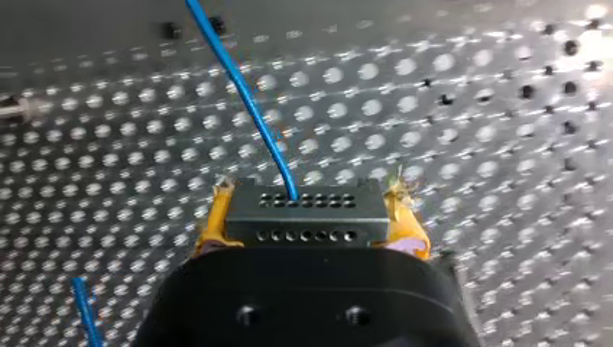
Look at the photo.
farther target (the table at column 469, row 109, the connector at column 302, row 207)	The table
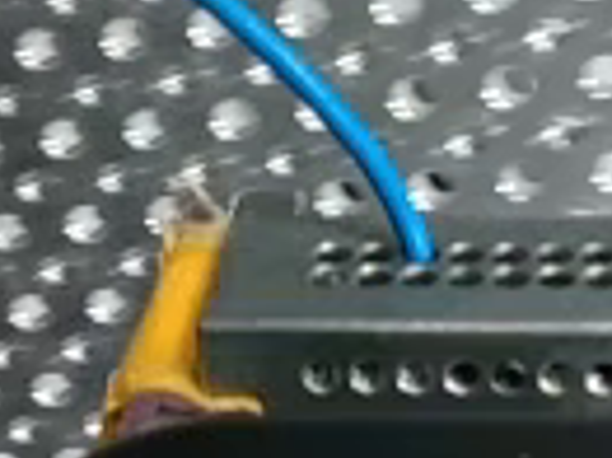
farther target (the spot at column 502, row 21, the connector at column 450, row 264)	The spot at column 502, row 21
